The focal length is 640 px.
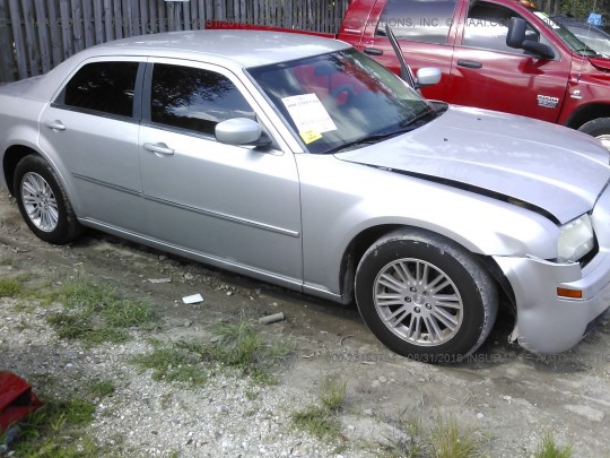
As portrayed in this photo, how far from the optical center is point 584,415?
3.25 meters

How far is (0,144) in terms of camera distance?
5365 millimetres

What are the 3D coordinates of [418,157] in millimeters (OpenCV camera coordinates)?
(671, -421, 3775)

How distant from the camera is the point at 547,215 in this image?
3.30m

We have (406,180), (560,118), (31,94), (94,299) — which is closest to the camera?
(406,180)

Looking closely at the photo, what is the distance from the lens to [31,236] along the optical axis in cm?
560

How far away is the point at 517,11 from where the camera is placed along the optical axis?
6.67 m

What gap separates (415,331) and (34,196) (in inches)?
136

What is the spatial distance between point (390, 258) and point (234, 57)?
1734 millimetres

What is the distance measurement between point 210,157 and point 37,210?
7.00 ft

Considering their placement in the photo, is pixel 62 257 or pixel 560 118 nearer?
pixel 62 257

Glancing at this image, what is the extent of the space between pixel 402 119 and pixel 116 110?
2.04m

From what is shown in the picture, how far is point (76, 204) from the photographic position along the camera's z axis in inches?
198

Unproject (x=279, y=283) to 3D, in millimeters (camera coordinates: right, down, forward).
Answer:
(-162, 346, 4114)

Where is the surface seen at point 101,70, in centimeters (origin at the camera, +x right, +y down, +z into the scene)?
(-151, -118, 478)

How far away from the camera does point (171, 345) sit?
3.84 meters

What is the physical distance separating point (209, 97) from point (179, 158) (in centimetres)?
45

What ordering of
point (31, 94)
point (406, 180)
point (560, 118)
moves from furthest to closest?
point (560, 118) > point (31, 94) > point (406, 180)

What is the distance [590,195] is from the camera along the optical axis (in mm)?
3577

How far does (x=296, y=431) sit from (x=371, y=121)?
2063mm

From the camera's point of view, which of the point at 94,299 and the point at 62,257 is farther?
the point at 62,257

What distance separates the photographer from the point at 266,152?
391 centimetres

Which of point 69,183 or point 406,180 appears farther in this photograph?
point 69,183
